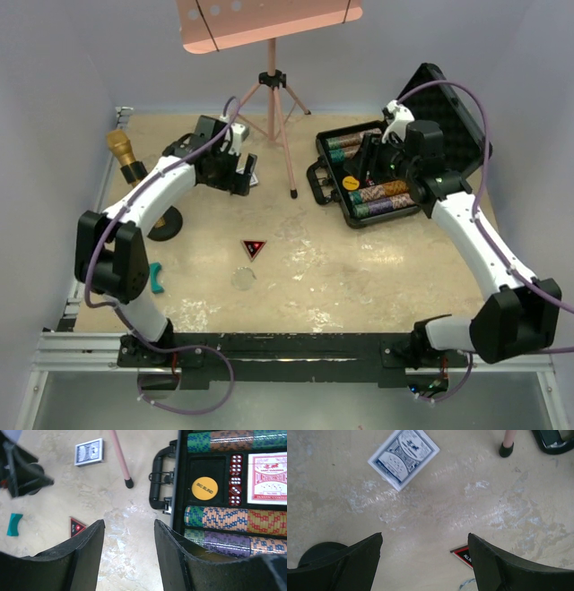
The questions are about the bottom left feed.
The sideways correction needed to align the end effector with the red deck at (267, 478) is 23.6 cm to the right.
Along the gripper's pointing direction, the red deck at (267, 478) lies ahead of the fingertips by 13.7 cm.
